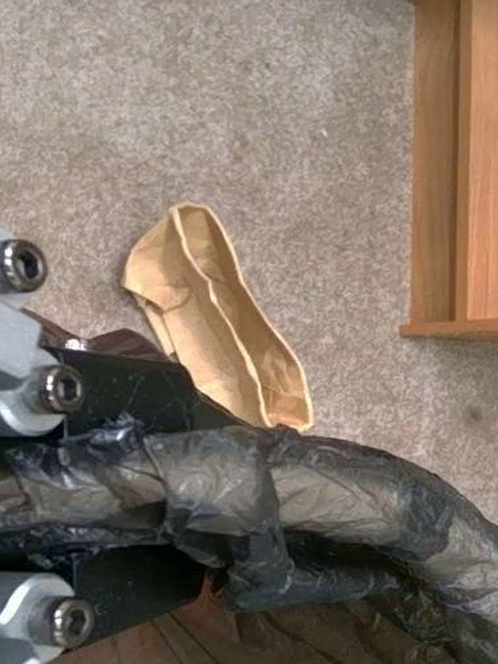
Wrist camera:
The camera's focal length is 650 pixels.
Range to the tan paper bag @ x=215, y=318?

57.2 cm.

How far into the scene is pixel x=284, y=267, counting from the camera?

Roughly 67.6 cm from the viewpoint.

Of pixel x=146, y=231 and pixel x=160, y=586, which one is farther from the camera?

Pixel x=146, y=231 is more distant.

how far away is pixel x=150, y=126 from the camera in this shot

Approximately 60.8 cm.

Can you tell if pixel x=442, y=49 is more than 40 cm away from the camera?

Yep

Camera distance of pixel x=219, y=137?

64.5 cm.

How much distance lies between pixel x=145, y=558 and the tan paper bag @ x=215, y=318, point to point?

About 46.0 cm, straight-line.

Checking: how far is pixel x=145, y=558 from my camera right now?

Around 11.4 cm.

